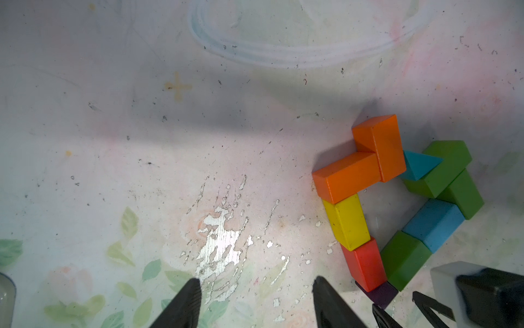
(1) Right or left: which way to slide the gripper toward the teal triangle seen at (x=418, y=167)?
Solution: right
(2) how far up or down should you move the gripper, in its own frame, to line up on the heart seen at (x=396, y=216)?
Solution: down by 7.3 centimeters
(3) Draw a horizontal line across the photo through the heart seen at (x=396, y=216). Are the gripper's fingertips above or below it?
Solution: below
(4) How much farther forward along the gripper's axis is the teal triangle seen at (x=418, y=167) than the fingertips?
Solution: roughly 12.0 centimeters
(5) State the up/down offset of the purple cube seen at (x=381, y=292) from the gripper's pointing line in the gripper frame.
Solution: down by 13.2 centimeters
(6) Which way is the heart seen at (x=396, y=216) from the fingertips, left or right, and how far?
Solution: right by 18.8 centimeters
